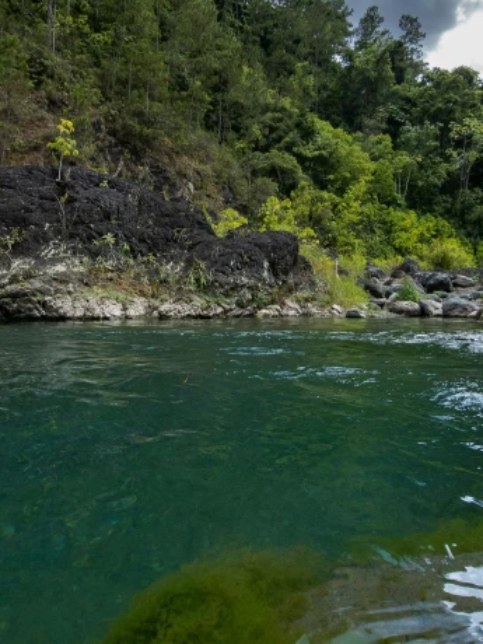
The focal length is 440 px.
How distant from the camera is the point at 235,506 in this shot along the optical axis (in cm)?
236

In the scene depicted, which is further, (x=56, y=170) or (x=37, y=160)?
(x=37, y=160)

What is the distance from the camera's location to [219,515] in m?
2.27

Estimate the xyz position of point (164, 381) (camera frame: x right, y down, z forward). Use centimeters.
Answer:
(-78, 57, 470)

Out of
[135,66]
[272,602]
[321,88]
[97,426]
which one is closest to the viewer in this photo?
[272,602]

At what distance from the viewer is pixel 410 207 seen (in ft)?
101

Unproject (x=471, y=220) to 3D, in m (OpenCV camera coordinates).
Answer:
(16.28, -7.31, 30.39)

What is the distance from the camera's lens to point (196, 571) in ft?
6.24

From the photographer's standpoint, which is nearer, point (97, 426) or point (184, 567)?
point (184, 567)

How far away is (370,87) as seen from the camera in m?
34.9

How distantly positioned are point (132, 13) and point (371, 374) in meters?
19.6

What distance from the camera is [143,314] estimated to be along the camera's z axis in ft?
32.8

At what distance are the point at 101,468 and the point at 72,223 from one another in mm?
8943

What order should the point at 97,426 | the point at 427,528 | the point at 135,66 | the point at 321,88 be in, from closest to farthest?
the point at 427,528 < the point at 97,426 < the point at 135,66 < the point at 321,88

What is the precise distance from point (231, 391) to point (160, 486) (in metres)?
1.96

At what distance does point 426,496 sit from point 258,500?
90 cm

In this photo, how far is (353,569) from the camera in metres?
1.93

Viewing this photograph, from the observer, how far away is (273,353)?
253 inches

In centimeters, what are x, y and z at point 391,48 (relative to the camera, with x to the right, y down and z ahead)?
(1296, -2367, 3507)

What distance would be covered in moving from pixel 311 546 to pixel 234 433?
52.3 inches

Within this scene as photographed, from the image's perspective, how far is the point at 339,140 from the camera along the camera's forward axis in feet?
87.8

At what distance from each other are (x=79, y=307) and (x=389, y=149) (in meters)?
28.1

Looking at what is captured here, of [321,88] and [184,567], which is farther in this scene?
[321,88]
